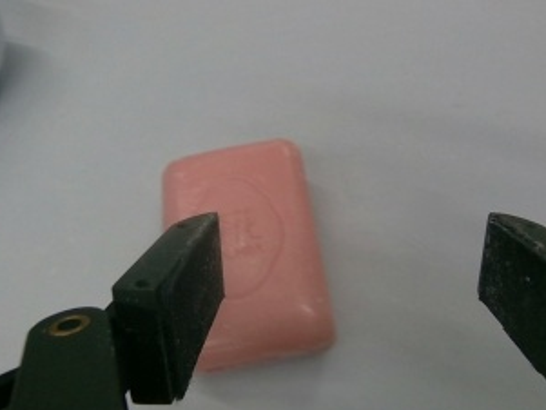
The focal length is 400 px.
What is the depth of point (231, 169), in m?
0.14
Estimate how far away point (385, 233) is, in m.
0.15
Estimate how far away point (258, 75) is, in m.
0.19
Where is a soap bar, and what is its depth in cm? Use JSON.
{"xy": [242, 182], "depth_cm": 13.8}
